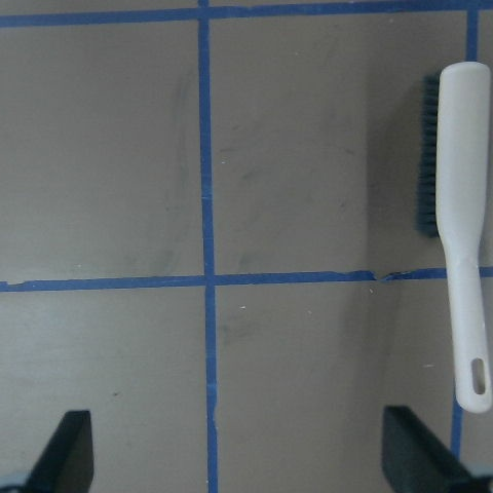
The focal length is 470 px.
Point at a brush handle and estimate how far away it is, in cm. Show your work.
Position in the image: (462, 118)
Opposite edges: (462, 63), (464, 408)
Apparent size = √((464 - 462)² + (408 - 63)²) = 345 px
Physical size ≈ 27.1 cm
Distance from the camera = focal length · physical size / apparent size = 470 · 27.1 / 345 = 36.9 cm
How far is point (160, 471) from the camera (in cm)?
47.2
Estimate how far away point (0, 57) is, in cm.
42.3
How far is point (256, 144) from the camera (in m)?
0.432
